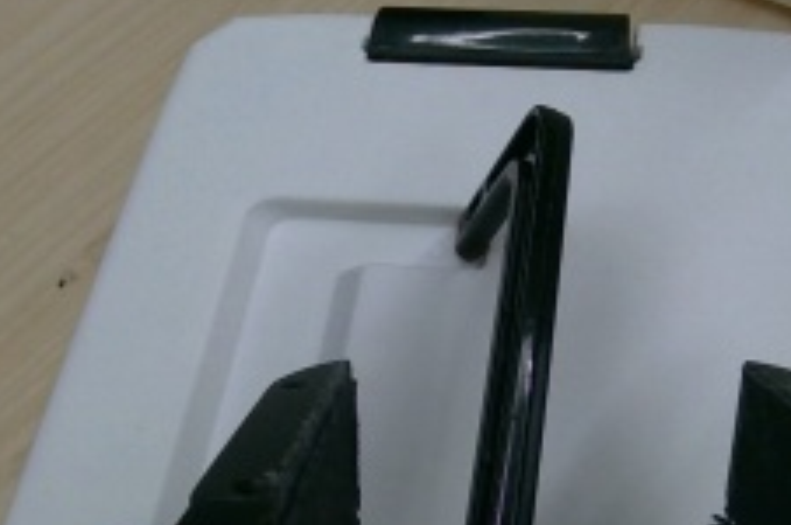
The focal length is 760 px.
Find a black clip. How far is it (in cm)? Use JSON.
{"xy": [502, 36], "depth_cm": 19.0}
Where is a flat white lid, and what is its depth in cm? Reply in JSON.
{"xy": [719, 211], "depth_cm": 17.1}
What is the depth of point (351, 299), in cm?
17.2
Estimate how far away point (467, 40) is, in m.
0.191
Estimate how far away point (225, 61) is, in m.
0.200
